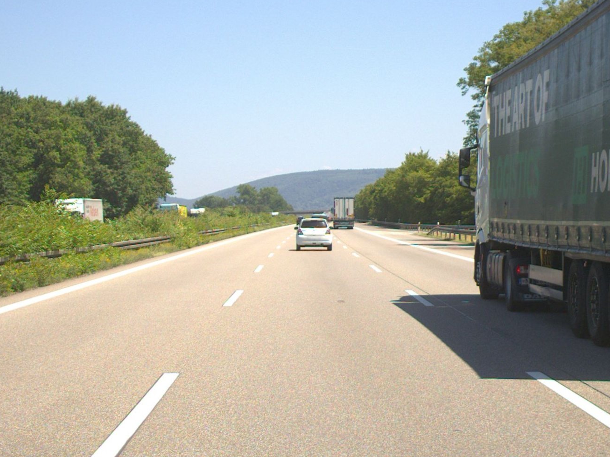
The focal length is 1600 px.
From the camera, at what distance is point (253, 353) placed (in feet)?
59.3

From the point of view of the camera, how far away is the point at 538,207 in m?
23.6

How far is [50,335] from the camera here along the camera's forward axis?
20.6 meters

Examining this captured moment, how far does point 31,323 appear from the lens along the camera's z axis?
23.1 m

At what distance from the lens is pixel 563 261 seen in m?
23.3

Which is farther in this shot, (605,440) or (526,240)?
(526,240)

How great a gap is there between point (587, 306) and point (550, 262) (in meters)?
2.41

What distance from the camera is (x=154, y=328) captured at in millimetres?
21851

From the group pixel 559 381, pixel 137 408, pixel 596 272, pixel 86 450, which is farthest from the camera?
pixel 596 272

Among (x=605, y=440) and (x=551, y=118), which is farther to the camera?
(x=551, y=118)

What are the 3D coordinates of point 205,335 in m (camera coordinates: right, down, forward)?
(-1.28, 1.38, 20.71)

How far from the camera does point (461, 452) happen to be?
34.2 feet

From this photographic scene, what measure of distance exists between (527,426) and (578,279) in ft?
30.3

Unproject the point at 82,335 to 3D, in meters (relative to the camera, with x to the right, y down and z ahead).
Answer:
(-2.89, 1.38, 20.79)

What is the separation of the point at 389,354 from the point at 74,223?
86.3 feet

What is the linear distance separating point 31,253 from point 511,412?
23779 millimetres

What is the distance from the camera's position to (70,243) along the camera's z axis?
134 feet

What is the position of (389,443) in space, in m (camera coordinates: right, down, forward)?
(0.57, 1.45, 10.84)

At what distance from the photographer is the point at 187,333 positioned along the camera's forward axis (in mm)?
20851

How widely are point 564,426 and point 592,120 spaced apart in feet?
27.7

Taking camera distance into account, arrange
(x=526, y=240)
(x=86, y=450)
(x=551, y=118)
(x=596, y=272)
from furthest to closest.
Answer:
(x=526, y=240), (x=551, y=118), (x=596, y=272), (x=86, y=450)

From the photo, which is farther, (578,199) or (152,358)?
(578,199)

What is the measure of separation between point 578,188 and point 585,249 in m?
0.95
